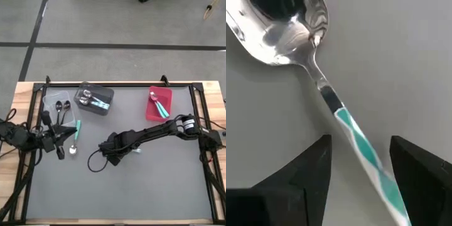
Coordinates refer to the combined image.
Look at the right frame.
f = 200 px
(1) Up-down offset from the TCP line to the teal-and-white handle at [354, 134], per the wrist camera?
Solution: 1.0 centimeters up.
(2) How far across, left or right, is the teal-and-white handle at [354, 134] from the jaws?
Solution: 0.7 centimeters left.
